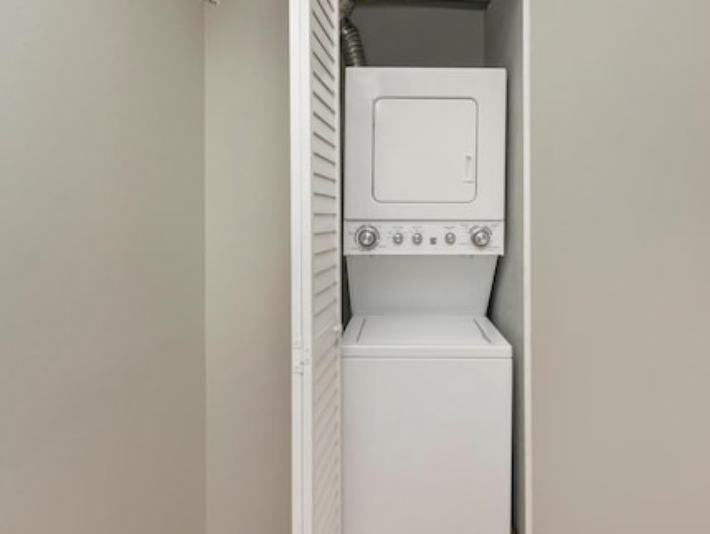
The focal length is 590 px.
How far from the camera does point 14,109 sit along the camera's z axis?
3.69 ft

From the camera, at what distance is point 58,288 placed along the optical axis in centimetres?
128

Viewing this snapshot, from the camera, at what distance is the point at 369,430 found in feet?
6.95

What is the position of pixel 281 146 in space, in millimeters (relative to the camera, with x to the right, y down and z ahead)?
(-251, -420, 2078)

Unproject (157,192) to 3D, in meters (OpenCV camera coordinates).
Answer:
(-0.55, -0.21, 1.73)

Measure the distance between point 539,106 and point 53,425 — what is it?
1647 millimetres

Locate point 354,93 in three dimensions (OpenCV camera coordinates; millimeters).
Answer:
(0, -683, 2317)

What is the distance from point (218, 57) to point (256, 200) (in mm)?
510

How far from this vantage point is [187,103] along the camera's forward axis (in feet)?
6.34

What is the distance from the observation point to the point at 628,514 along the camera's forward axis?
201cm

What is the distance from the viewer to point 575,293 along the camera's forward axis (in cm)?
198

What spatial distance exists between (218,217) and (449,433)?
1104mm

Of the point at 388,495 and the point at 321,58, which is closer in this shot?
the point at 321,58

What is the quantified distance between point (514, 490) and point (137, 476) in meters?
1.38

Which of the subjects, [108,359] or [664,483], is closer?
[108,359]

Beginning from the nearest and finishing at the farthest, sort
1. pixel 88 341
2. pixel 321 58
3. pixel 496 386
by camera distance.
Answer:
pixel 88 341 → pixel 321 58 → pixel 496 386

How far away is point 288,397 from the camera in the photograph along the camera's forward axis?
214cm

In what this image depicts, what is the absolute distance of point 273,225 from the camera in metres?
2.10

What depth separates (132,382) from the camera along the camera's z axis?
1616mm

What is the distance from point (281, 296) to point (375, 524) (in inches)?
34.2

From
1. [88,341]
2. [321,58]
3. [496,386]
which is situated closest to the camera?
[88,341]

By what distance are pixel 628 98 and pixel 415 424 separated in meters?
1.34

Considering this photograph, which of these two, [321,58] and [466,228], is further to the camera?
[466,228]
